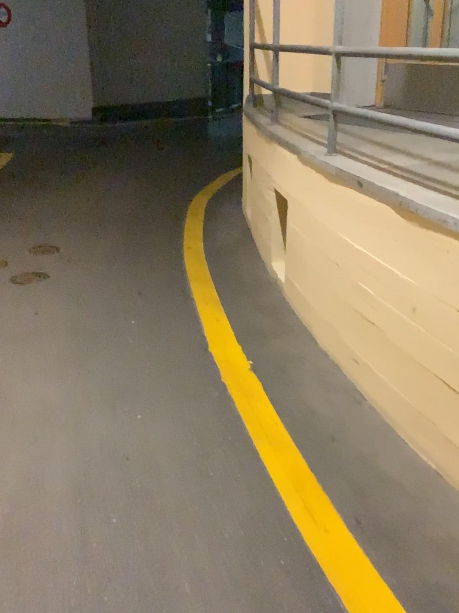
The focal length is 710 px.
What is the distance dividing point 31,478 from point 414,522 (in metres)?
1.34

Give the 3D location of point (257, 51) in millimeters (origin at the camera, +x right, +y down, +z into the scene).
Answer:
(186, -1659, 4669)

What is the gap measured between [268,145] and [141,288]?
4.00 ft

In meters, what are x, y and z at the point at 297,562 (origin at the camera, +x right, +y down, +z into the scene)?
(0.21, 0.77, 2.12)

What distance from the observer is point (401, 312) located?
8.84ft

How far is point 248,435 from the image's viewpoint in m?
2.80

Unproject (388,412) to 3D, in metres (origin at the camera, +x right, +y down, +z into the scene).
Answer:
(0.63, 0.42, 2.85)

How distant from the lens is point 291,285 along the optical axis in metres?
4.10

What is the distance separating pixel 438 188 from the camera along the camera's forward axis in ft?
8.61

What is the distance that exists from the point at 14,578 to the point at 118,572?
303 millimetres

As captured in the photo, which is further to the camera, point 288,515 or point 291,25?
point 291,25

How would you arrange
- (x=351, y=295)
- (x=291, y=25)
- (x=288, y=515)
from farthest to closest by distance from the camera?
1. (x=291, y=25)
2. (x=351, y=295)
3. (x=288, y=515)

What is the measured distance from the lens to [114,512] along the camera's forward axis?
235 centimetres

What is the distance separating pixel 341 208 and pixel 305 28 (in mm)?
1620

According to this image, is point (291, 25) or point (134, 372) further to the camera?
point (291, 25)

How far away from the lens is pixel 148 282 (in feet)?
14.8

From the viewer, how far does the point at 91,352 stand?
3.54 meters

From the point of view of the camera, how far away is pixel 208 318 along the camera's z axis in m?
3.56

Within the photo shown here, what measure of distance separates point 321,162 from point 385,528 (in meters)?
1.82

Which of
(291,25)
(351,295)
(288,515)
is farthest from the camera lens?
(291,25)

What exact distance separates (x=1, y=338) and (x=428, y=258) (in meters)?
2.28

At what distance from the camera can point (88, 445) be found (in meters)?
2.74
